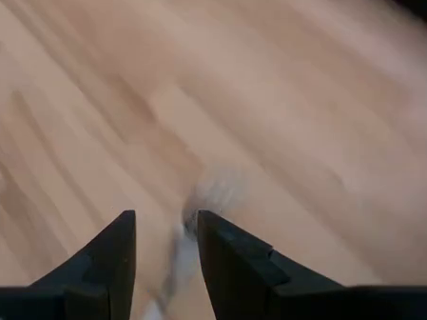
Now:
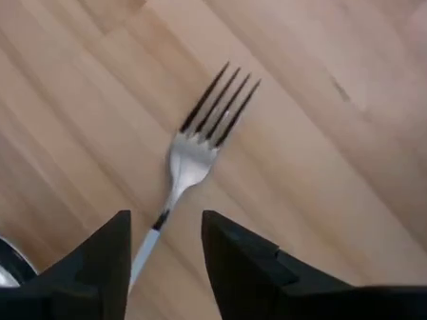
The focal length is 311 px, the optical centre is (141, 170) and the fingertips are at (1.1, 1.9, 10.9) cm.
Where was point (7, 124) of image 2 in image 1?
[50, 215]
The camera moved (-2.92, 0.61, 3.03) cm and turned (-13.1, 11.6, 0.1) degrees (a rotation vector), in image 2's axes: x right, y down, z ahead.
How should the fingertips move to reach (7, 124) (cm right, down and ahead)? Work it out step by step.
In image 1: (50, 215)
Lens distortion: small
Corrected for the turn = (50, 215) rotated by (13.1, -11.6, -0.1) degrees = (-23, 144)
Disparity in x = -23 - 7 = -30 px
Pixels from centre = -23 - 141 = -164 px
Depth = (focal length × move right - pixels from centre × move ahead) / disparity = (311 × (-2.92) - (-164) × 3.03) / (-30) = (-908.12 - (-496.92)) / (-30) = -411.2 / (-30) = 13.7 cm
Right of the camera = (x - centre x) × depth / focal length = (7 - 141) × 13.7 / 311 = -5.9 cm
Down from the camera = (y - centre y) × depth / focal length = (124 - 170) × 13.7 / 311 = -2.0 cm
From the fingertips = (right, down, depth) - fingertips = (-5.9, -2.0, 13.7) - (1.1, 1.9, 10.9) = (-7.0, -3.9, 2.8) cm
Between the fingers? no
